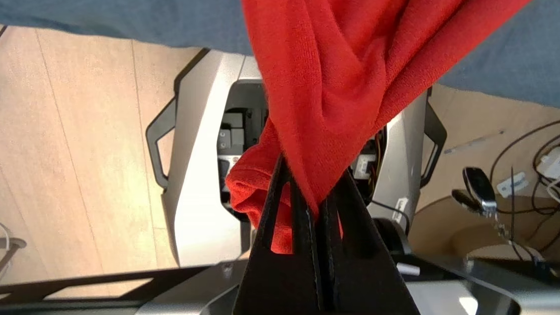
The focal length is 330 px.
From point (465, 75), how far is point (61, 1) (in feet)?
0.890

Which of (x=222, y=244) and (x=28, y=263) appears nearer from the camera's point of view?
(x=222, y=244)

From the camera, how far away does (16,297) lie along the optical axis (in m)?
0.253

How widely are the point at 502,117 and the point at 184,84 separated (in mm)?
848

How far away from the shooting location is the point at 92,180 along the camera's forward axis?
0.955m

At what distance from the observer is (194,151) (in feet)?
2.020

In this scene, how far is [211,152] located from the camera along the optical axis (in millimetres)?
619

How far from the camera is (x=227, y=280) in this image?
27.9 centimetres

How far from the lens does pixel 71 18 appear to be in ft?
0.730

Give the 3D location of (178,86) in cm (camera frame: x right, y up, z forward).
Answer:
(-17.7, 12.4, 57.4)

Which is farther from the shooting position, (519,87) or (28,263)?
(28,263)

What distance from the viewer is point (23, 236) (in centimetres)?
107.2

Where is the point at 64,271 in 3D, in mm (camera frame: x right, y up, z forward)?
(-789, -417, 1178)

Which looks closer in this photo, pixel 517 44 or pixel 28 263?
pixel 517 44

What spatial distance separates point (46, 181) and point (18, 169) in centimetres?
7.6

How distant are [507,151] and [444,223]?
317mm

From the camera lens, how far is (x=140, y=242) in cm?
110.8

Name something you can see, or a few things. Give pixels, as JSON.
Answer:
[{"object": "garment", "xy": [349, 56]}]
